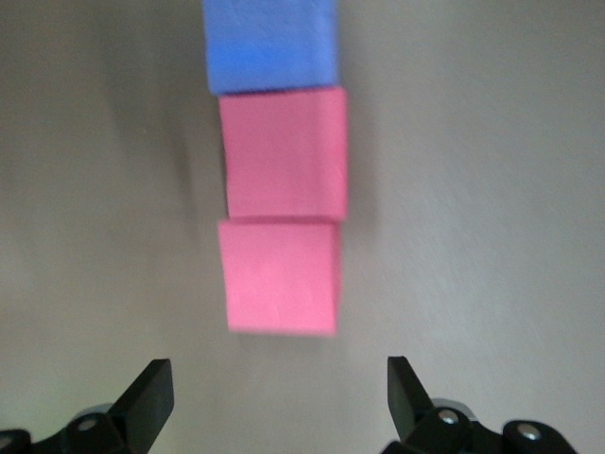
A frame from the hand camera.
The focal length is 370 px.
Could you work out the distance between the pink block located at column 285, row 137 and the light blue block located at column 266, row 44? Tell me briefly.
It's about 3.9cm.
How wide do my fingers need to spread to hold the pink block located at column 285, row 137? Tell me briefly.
Somewhere near 5.5cm.
